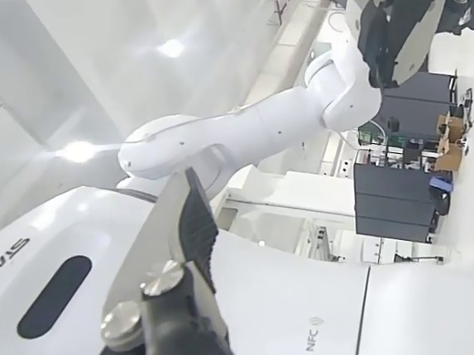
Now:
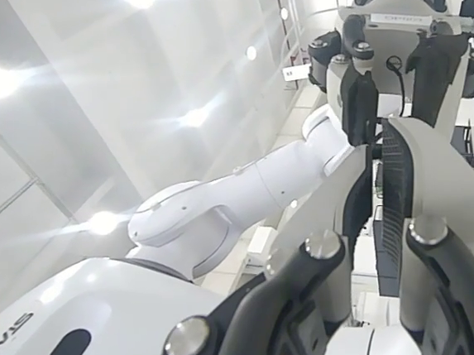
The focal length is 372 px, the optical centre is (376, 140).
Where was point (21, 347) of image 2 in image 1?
[20, 271]
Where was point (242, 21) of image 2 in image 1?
out of view
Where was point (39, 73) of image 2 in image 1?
out of view
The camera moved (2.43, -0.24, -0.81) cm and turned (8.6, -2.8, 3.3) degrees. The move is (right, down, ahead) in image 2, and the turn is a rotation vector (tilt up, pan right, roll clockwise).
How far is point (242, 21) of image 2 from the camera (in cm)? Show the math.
In image 1: out of view, so can't triangulate
Estimated depth ≈ 633.8 cm
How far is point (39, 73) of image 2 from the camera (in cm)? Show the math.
In image 1: out of view, so can't triangulate
Estimated depth ≈ 385.7 cm
